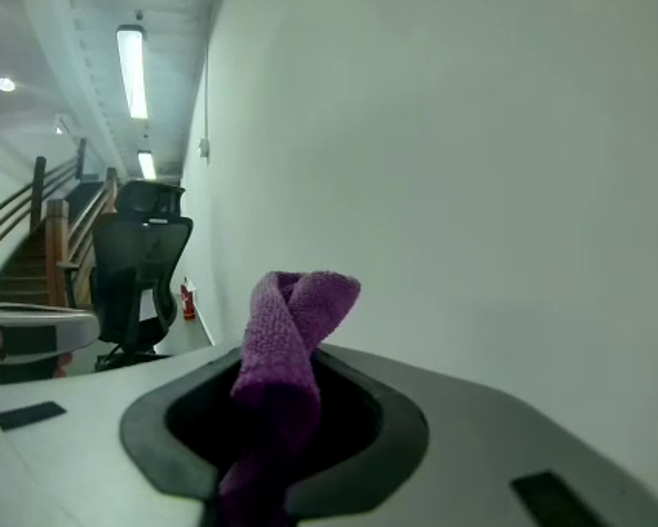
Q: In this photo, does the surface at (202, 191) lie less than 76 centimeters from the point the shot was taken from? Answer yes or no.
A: No
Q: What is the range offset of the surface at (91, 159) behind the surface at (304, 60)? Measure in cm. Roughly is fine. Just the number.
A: 191
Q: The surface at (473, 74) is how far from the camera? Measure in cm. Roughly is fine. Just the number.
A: 15
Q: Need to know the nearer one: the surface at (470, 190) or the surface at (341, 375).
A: surface at (341, 375)
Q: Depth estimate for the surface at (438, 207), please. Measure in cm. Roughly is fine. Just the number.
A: 21
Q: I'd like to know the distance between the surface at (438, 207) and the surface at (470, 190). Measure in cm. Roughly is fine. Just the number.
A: 3
